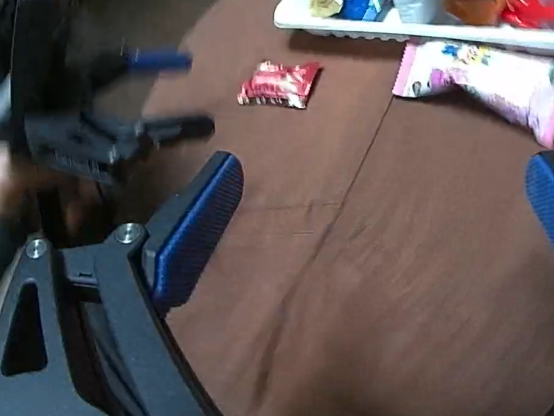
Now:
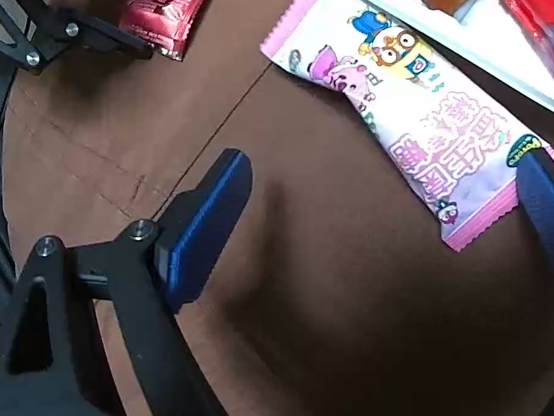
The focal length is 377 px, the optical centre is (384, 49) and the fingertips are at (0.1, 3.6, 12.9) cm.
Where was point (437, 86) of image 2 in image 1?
[499, 63]
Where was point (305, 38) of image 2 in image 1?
[418, 73]
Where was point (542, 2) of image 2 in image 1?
[533, 11]
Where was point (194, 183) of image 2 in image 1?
[365, 181]
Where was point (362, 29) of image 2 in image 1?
[449, 54]
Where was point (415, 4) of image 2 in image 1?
[474, 29]
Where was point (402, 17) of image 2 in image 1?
[468, 38]
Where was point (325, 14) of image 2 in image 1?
[424, 57]
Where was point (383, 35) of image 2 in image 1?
[461, 52]
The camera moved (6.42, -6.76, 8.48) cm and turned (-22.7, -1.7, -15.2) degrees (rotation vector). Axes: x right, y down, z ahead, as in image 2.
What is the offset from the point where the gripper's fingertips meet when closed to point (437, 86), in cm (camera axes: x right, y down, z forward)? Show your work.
Match in image 1: (499, 63)
Lens distortion: small
Without the rotation = (499, 63) rotated by (22.7, 1.7, 15.2) degrees = (530, -57)
Parallax in y = -57 - 86 = -143 px
Pixels from centre = -57 - 49 = -106 px
Depth = (focal length * move down - pixels from centre * move ahead) / parallax = (377 * (-6.76) - (-106) * 8.48) / (-143) = (-2548.52 - (-898.88)) / (-143) = -1649.64 / (-143) = 11.5 cm
Right of the camera = (x - centre x) * depth / focal length = (437 - 384) * 11.5 / 377 = 1.6 cm
Down from the camera = (y - centre y) * depth / focal length = (86 - 49) * 11.5 / 377 = 1.1 cm
Offset = (right, down, depth) - fingertips = (1.6, 1.1, 11.5) - (0.1, 3.6, 12.9) = (1.5, -2.5, -1.4) cm
Would closing now pinch that exact spot? no
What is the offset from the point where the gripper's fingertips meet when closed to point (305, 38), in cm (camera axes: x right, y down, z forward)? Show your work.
Match in image 1: (418, 73)
Lens distortion: small
Without the rotation = (418, 73) rotated by (22.7, 1.7, 15.2) degrees = (444, -69)
Parallax in x = 444 - 305 = 139 px
Pixels from centre = 444 - 384 = 60 px
Depth = (focal length * move right - pixels from centre * move ahead) / parallax = (377 * 6.42 - 60 * 8.48) / 139 = (2420.34 - 508.8) / 139 = 1911.54 / 139 = 13.8 cm
Right of the camera = (x - centre x) * depth / focal length = (305 - 384) * 13.8 / 377 = -2.9 cm
Down from the camera = (y - centre y) * depth / focal length = (38 - 49) * 13.8 / 377 = -0.4 cm
Offset = (right, down, depth) - fingertips = (-2.9, -0.4, 13.8) - (0.1, 3.6, 12.9) = (-3.0, -4.0, 0.9) cm
Would closing now pinch that exact spot? no
